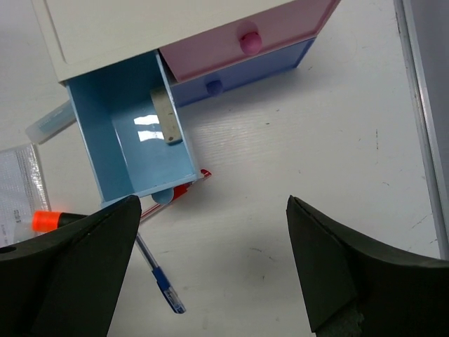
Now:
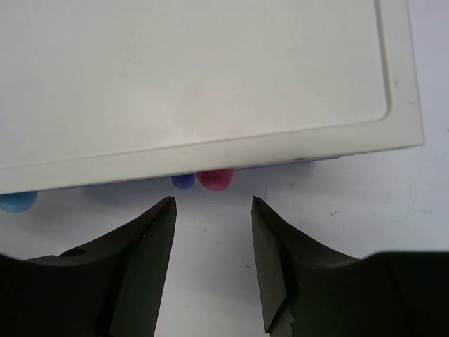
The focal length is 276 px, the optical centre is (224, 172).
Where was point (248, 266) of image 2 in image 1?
[266, 124]
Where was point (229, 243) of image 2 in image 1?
[249, 113]
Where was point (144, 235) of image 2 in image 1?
on the gripper
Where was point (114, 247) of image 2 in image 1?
on the gripper
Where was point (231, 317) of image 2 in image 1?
[268, 164]
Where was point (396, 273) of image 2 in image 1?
on the gripper
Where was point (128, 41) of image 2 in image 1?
out of view
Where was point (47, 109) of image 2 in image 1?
out of view
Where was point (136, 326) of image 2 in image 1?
on the gripper
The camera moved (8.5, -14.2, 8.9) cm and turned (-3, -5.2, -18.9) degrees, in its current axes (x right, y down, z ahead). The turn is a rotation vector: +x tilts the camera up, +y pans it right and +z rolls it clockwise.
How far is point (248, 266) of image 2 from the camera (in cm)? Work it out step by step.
Same point in image 1: (266, 124)
Lens distortion: small
Corrected for the turn = (266, 124) rotated by (3, 5.2, 18.9) degrees = (308, 129)
Parallax in y = 129 - 266 = -137 px
Pixels from centre = 129 - 172 = -43 px
Depth = (focal length * move down - pixels from centre * move ahead) / parallax = (276 * (-14.2) - (-43) * 8.9) / (-137) = (-3919.2 - (-382.7)) / (-137) = -3536.5 / (-137) = 25.8 cm
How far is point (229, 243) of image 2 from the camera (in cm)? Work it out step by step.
Same point in image 1: (249, 113)
Lens distortion: small
Corrected for the turn = (249, 113) rotated by (3, 5.2, 18.9) degrees = (295, 113)
Parallax in y = 113 - 243 = -130 px
Pixels from centre = 113 - 172 = -59 px
Depth = (focal length * move down - pixels from centre * move ahead) / parallax = (276 * (-14.2) - (-59) * 8.9) / (-130) = (-3919.2 - (-525.1)) / (-130) = -3394.1 / (-130) = 26.1 cm
